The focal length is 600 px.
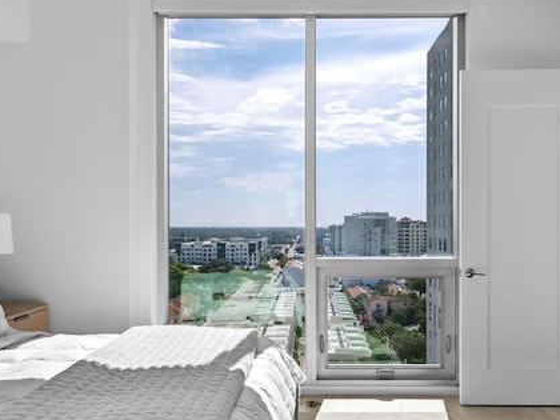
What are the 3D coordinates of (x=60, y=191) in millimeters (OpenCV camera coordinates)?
(-1442, -122, 4027)

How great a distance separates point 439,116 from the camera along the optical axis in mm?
4209

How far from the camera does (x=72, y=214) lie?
4.03 meters

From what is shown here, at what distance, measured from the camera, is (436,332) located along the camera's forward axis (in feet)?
13.8

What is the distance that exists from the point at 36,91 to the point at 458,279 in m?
3.12

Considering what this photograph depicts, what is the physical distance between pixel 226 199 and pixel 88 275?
1053 millimetres

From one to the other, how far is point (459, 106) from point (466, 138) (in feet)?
0.86

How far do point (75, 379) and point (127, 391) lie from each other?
8.8 inches

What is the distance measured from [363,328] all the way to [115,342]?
2.20 metres

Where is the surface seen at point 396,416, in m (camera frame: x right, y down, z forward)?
(0.72, 1.27, 3.63)

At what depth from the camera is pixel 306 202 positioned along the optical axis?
424 cm

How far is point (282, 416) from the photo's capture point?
6.81ft

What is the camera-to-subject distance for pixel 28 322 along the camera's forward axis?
12.0ft

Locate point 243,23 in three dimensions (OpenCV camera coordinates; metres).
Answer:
(-0.26, -1.33, 4.30)

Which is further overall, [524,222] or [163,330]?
[524,222]

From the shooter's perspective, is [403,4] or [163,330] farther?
[403,4]

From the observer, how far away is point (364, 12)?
4.14m

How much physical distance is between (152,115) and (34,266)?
1.28 m

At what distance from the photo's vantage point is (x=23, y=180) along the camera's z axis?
404 centimetres

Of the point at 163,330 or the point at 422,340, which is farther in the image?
the point at 422,340

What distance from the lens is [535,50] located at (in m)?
4.03
